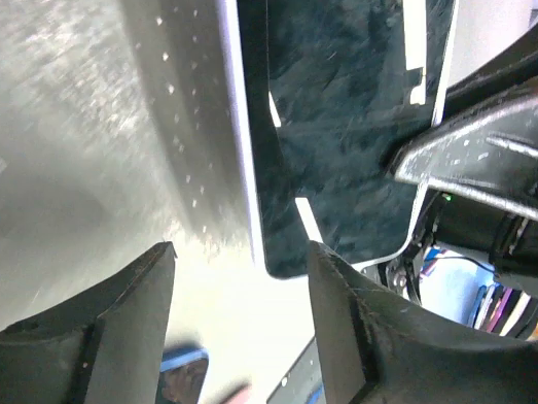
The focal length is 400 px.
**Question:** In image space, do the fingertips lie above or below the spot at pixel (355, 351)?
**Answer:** above

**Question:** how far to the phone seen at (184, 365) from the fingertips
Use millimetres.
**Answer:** 84 mm

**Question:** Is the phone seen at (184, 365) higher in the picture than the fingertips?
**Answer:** no

